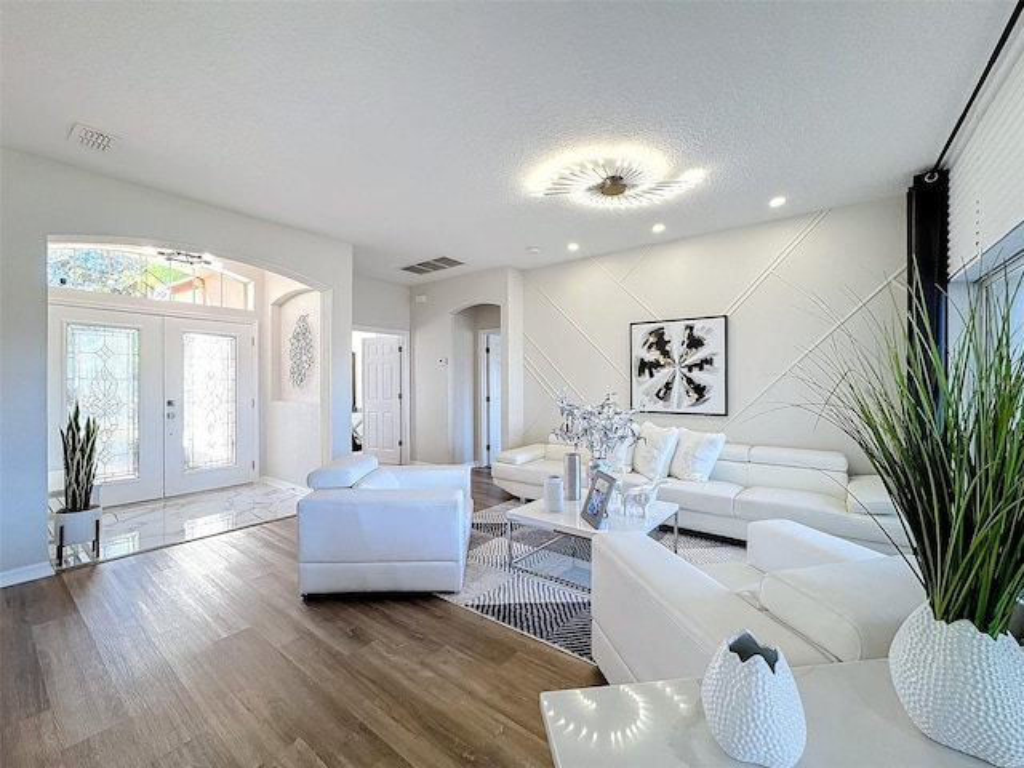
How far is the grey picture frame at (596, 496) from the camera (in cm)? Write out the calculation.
Opposite edges: (607, 472), (590, 526)
Physical size ~ 34.8 cm
Apparent size = sqrt((607 - 590)**2 + (526 - 472)**2) = 57 px
Focal length ~ 440 px
Depth = focal length * physical size / apparent size = 440 * 34.8 / 57 = 268.6 cm
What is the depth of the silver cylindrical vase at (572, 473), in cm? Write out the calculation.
Opposite edges: (572, 451), (572, 501)
Physical size ~ 35.5 cm
Apparent size = 501 - 451 = 50 px
Depth = focal length * physical size / apparent size = 440 * 35.5 / 50 = 312.4 cm
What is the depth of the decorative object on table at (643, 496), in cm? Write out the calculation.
Opposite edges: (655, 480), (635, 517)
Physical size ~ 26.9 cm
Apparent size = sqrt((655 - 635)**2 + (517 - 480)**2) = 42 px
Depth = focal length * physical size / apparent size = 440 * 26.9 / 42 = 281.8 cm
